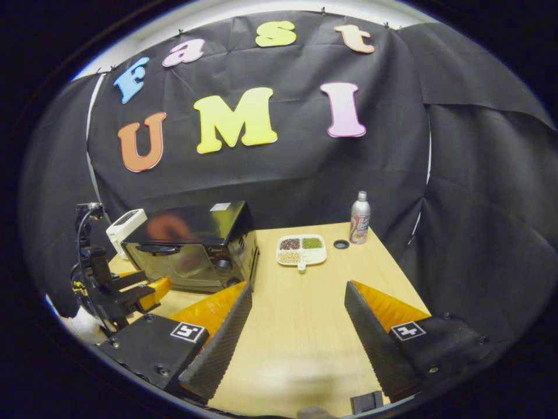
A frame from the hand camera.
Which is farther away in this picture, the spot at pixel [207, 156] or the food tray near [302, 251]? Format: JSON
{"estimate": "spot at pixel [207, 156]"}
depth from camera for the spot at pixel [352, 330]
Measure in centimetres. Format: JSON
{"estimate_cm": 28.7}
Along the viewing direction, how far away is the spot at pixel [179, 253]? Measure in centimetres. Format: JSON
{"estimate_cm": 37.0}
